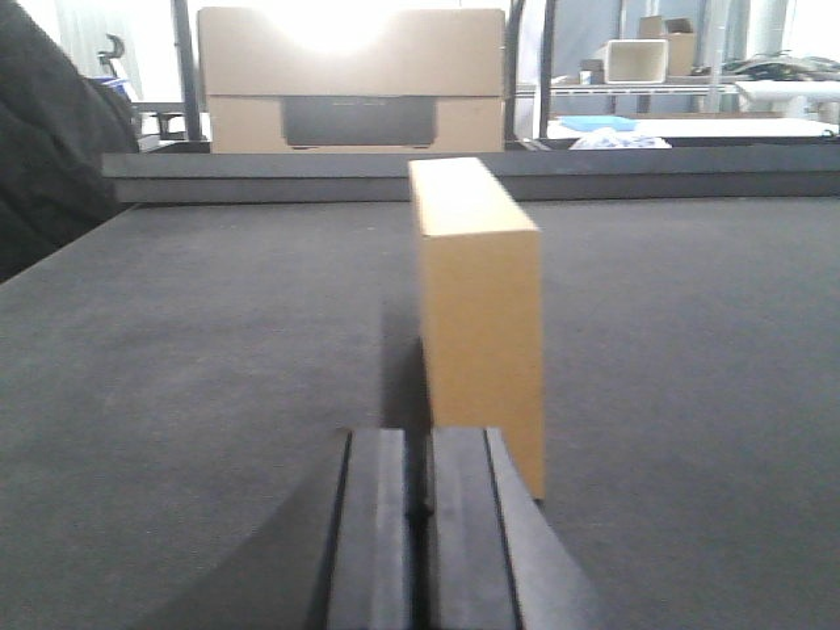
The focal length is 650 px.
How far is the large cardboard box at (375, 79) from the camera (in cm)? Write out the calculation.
Real size ≈ 45.9 cm
Edge pixels: (204, 79), (503, 79)
Size in the image = 503 − 204 = 299 px
Distance from the camera = focal length × real size / size in the image = 650 × 45.9 / 299 = 99.8 cm
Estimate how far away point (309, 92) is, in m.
1.000
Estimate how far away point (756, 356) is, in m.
0.510
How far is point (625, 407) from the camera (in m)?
0.439
